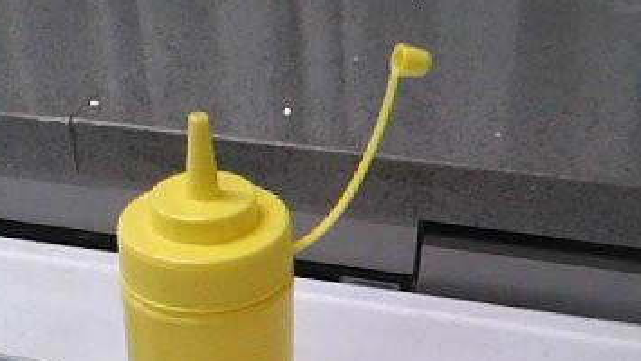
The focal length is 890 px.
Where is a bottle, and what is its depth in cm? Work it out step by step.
Pixel: (206, 242)
Opposite edges: (118, 239), (292, 311)
Apparent span = √((292 − 118)² + (311 − 239)²) = 188 px
Actual span ≈ 6.7 cm
Distance from the camera = focal length × actual span ÷ apparent span = 890 × 6.7 ÷ 188 = 31.7 cm
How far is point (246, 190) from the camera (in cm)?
31.4
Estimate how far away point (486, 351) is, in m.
0.521
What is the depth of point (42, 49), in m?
0.674
